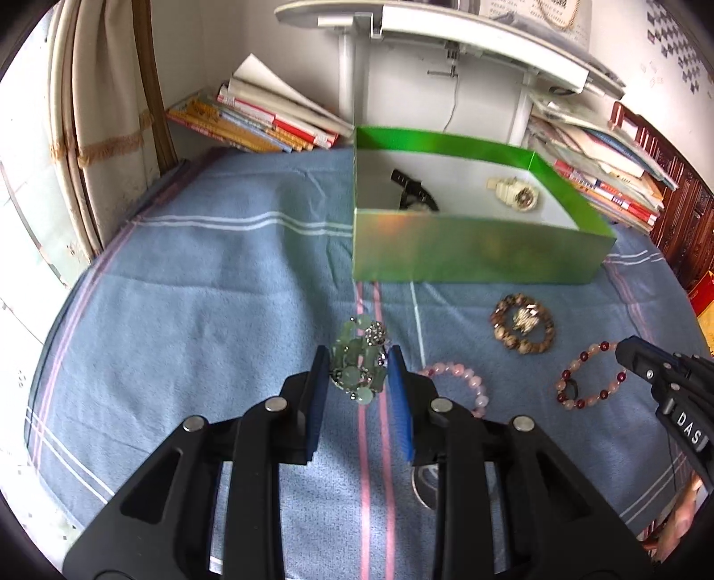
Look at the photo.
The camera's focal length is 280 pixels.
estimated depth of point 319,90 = 44.4 cm
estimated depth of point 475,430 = 6.4 cm
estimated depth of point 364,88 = 44.6 cm
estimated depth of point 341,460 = 13.8 cm
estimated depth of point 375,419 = 15.8 cm
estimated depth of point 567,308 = 21.6 cm
